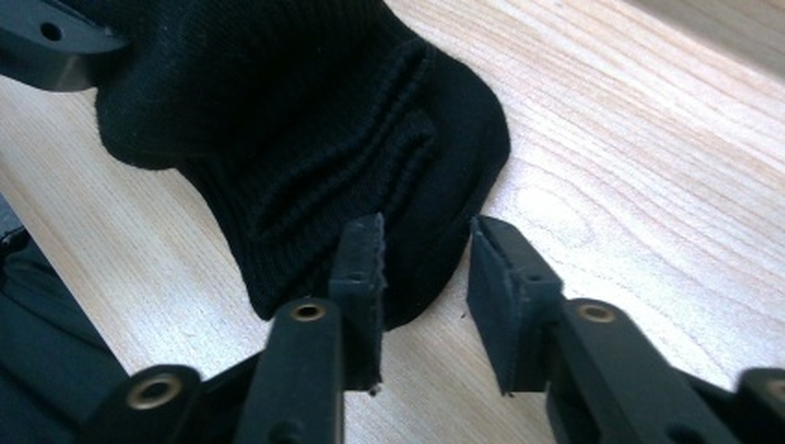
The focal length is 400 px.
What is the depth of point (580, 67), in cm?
12.7
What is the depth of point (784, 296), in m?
0.102
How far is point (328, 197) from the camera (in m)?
0.105
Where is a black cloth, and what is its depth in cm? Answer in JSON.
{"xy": [62, 370], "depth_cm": 22.0}
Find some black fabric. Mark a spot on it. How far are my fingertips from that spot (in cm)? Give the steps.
Where the fingertips would meet: pixel (423, 245), depth: about 11.2 cm
Black fabric: pixel (323, 124), depth: about 11.4 cm
Ahead = object depth - fingertip depth = 11.4 - 11.2 = 0.2 cm
Right of the fingertips: about -2.8 cm
Down from the fingertips: about -3.4 cm
Total distance = sqrt(ahead^2 + right^2 + down^2) = sqrt(0.2^2 + (-2.8)^2 + (-3.4)^2) = 4.4 cm
